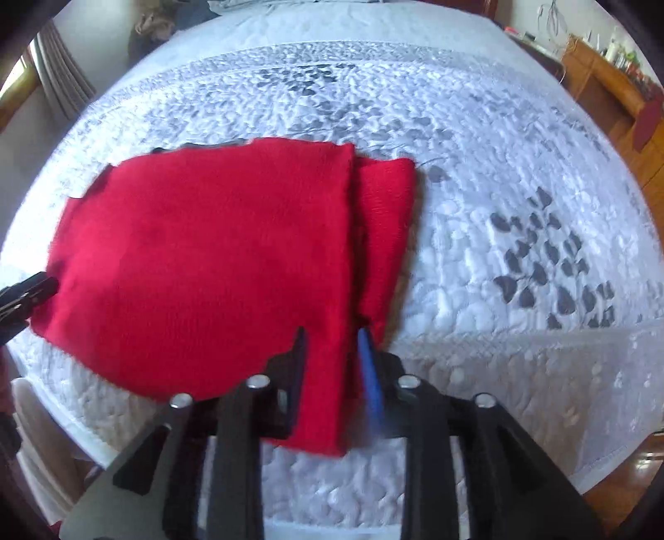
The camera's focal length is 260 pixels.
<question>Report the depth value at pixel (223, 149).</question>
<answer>262 millimeters</answer>
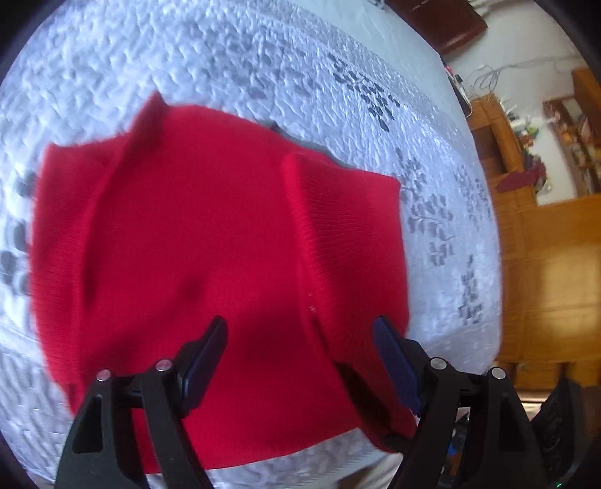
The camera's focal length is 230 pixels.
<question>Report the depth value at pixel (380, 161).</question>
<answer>303 millimeters</answer>
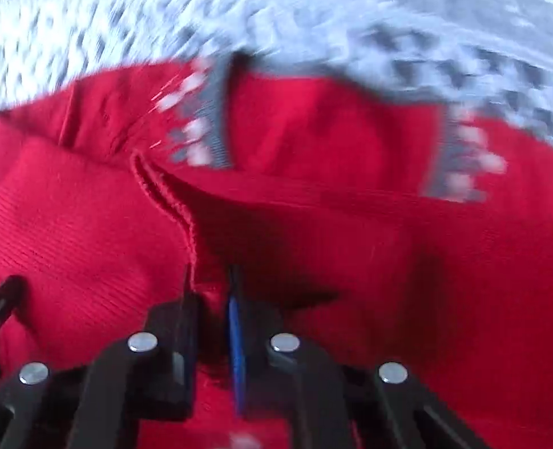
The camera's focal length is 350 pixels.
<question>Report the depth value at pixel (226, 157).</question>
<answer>193 millimeters</answer>
